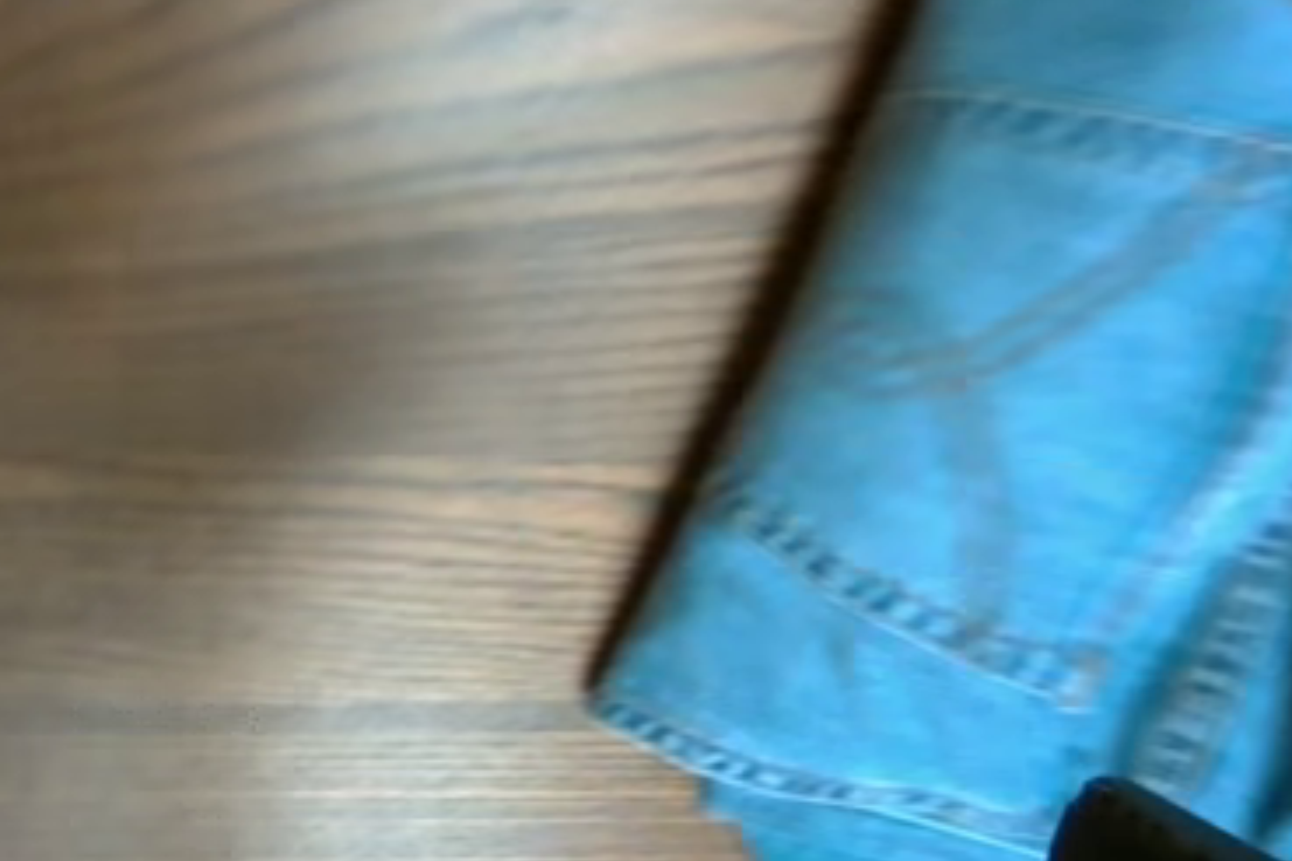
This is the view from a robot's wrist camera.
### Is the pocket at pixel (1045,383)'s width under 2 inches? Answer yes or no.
No.

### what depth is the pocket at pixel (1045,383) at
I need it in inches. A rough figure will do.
10 inches.

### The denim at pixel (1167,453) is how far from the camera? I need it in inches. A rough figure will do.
11 inches.

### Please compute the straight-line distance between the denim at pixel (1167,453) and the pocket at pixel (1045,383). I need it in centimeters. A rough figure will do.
4 centimeters.

